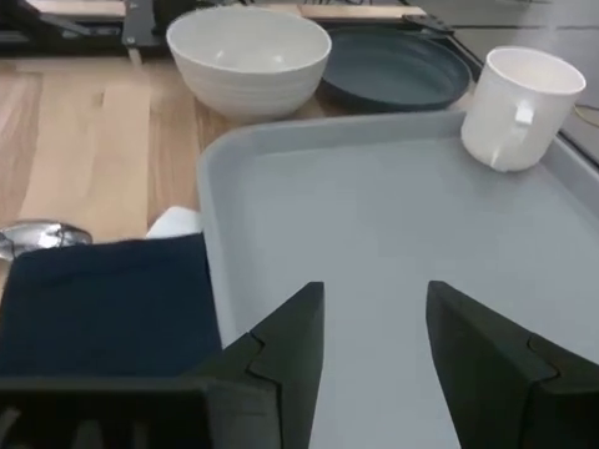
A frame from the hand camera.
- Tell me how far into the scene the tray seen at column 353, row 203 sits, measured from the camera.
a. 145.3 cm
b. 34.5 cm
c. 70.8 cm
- b.
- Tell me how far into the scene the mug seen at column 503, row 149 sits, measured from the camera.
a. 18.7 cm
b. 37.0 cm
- b.
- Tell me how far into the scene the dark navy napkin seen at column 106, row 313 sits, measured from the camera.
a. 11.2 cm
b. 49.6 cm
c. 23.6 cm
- c.
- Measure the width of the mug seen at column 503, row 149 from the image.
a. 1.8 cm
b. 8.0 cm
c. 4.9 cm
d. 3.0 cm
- b.
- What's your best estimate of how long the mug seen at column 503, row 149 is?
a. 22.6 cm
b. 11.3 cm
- b.
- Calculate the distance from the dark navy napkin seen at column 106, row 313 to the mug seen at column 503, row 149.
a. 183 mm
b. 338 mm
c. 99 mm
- b.
